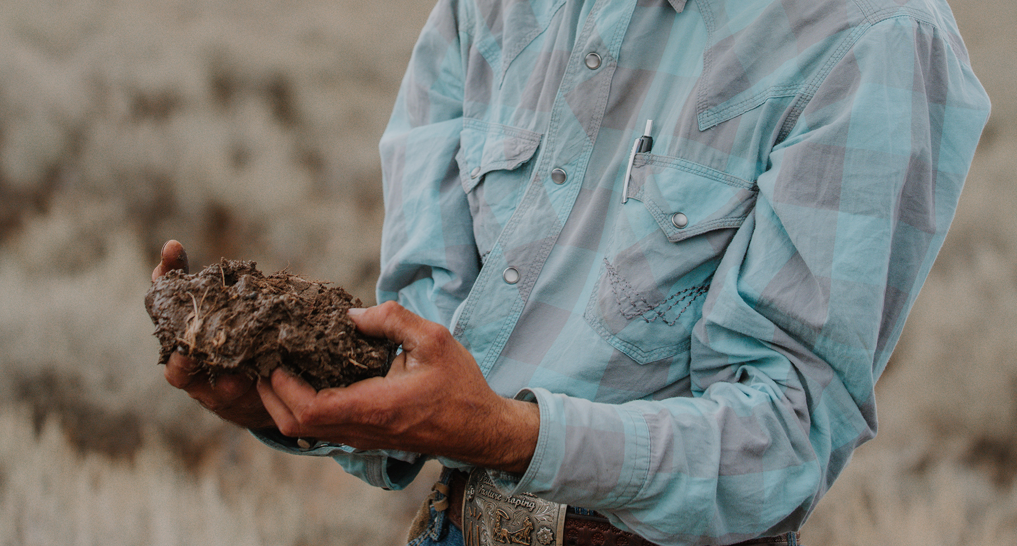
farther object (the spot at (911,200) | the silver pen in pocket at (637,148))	the silver pen in pocket at (637,148)
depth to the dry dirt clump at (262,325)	46.9 centimeters
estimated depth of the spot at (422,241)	63.0 centimeters
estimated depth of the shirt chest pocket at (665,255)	52.4 centimeters
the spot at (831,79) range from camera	47.5 centimeters
